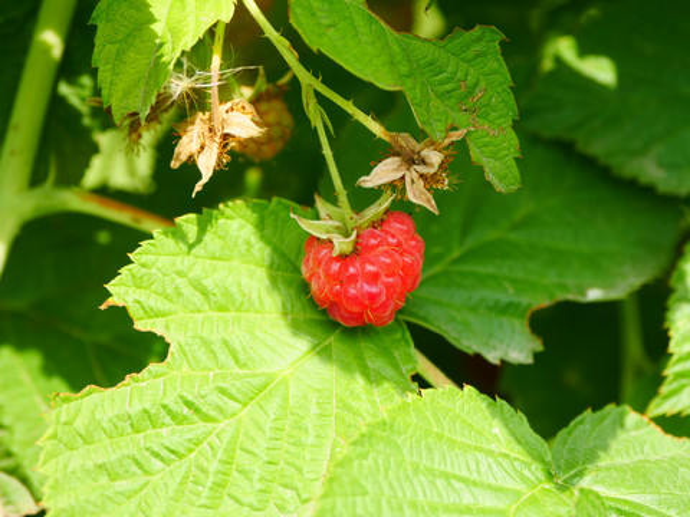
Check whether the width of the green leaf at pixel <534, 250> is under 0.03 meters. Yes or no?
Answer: No
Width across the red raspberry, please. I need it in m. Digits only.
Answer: 0.019
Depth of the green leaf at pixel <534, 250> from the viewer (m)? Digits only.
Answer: 0.199
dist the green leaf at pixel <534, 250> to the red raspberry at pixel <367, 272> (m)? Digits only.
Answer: 0.051
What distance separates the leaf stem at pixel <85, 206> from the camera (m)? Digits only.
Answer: 0.185
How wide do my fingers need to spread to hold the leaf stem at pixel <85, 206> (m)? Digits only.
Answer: 0.003
